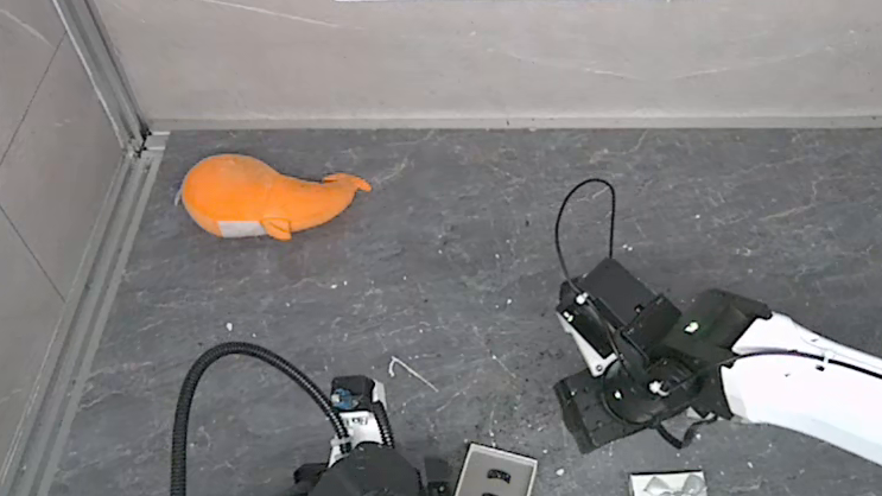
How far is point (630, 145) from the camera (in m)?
1.209
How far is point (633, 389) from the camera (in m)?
0.696
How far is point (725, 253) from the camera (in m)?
1.093
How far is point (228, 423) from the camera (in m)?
0.949
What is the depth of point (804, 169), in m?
1.177
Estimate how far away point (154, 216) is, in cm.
113.2
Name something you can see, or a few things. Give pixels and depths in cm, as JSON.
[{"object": "orange plush whale", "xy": [240, 197], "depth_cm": 105.6}]
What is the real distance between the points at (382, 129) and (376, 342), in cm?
35.1
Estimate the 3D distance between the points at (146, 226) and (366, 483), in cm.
66.2
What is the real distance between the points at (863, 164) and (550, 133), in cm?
43.3
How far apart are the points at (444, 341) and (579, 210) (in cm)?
25.9
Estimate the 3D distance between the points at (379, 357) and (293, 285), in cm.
15.5
